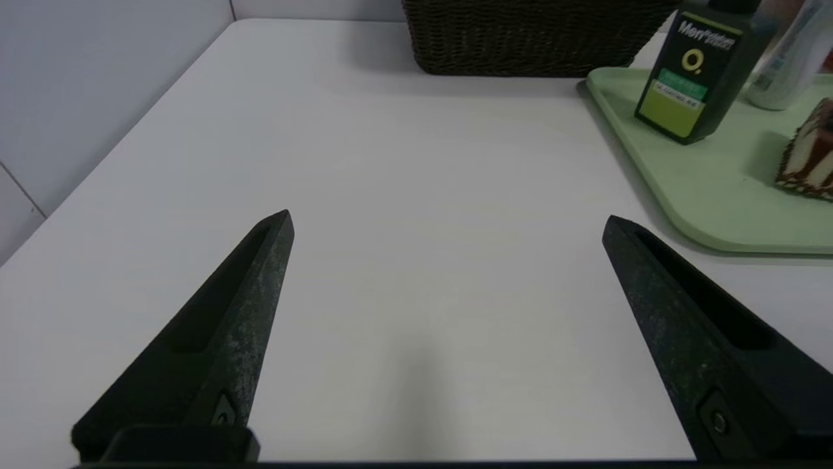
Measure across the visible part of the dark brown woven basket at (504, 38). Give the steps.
Real size ≈ 24.1 cm
Edges: (411, 38), (649, 38)
Apparent size = 649 - 411 = 238 px
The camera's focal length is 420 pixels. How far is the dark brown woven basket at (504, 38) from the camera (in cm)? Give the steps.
Depth = focal length * real size / apparent size = 420 * 24.1 / 238 = 42.5 cm
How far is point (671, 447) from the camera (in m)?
0.185
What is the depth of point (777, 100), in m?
0.406
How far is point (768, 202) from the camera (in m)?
0.310
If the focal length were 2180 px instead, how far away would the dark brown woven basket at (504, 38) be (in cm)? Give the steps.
Depth = focal length * real size / apparent size = 2180 * 24.1 / 238 = 220.7 cm
